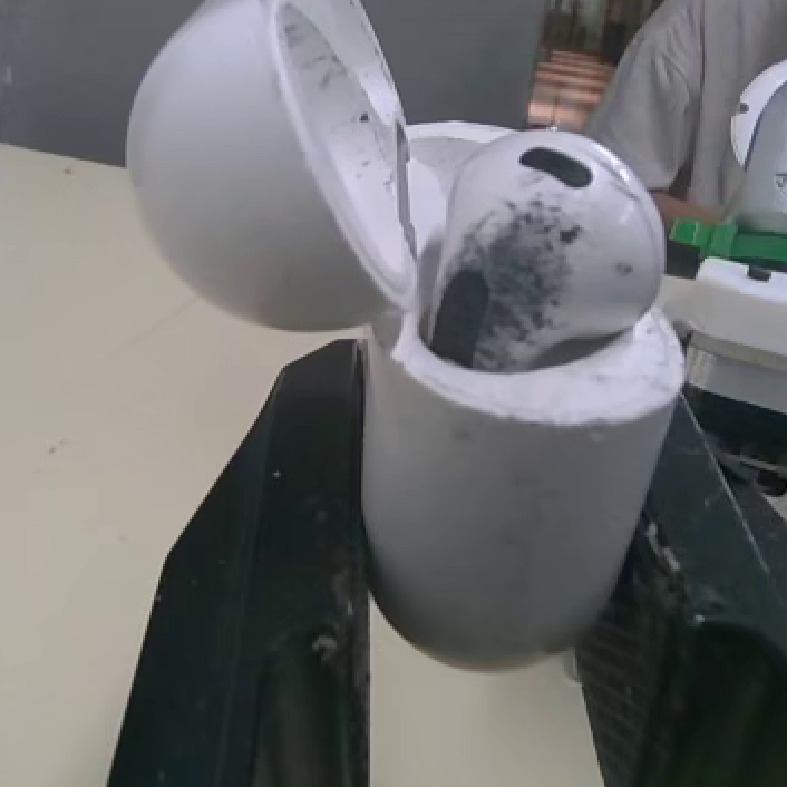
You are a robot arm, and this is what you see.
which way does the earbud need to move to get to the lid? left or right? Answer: Left
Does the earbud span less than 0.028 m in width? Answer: Yes
